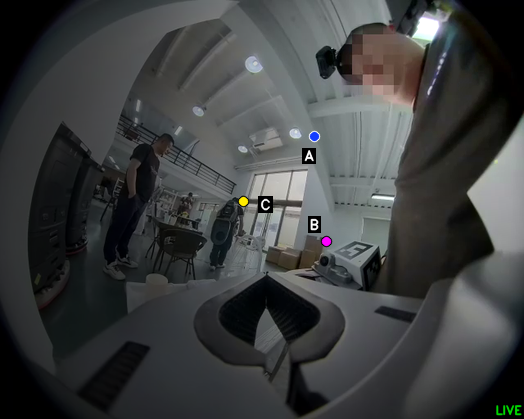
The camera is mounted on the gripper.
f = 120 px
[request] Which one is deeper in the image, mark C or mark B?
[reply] Between mark B and mark C, the more distant from the lens is mark C.
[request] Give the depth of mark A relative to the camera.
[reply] Looking through the camera, mark A is about 5.0 ft away.
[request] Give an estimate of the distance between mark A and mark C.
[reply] The real-world distance between mark A and mark C is approximately 17.8 ft.
